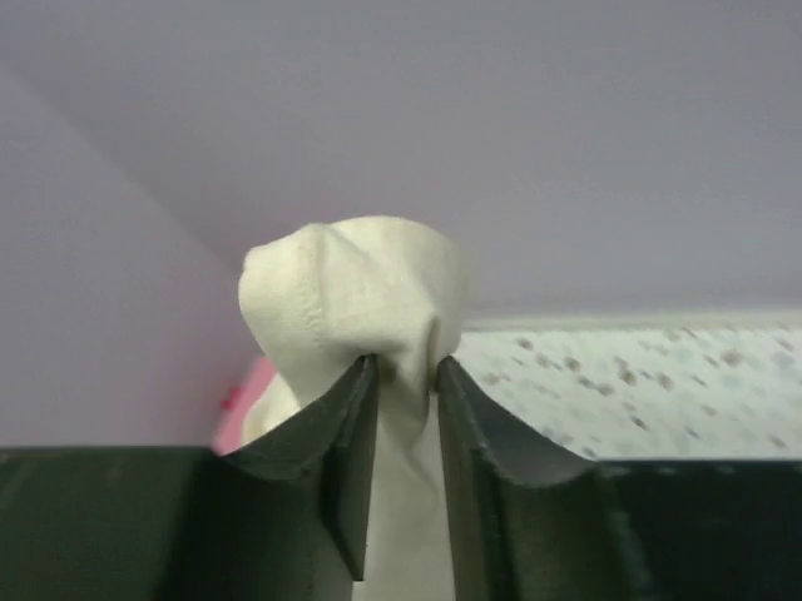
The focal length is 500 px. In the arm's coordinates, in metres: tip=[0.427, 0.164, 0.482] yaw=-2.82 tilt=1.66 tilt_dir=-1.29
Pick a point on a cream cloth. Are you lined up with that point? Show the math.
Cream cloth: at (335, 293)
Where the gripper would land, going straight down: (406, 367)
Offset right in the picture ≈ -0.005 m
Offset up in the picture ≈ 0.006 m
Picture right, in the arm's axes = (cos(yaw), sin(yaw)) = (cos(-2.82), sin(-2.82)) = (-0.949, -0.316)
Picture up, in the arm's axes = (-sin(yaw), cos(yaw)) = (0.316, -0.949)
Move = offset right × picture right + offset up × picture up = -0.005 × (-0.949, -0.316) + 0.006 × (0.316, -0.949) = (0.007, -0.004) m
Target = tip + move = (0.427, 0.164) + (0.007, -0.004) = (0.434, 0.160) m
Length of the move = √(0.007² + (-0.004)²) = 0.008 m
Lined up (within 0.02 m)? 0.008 < 0.02, so yes
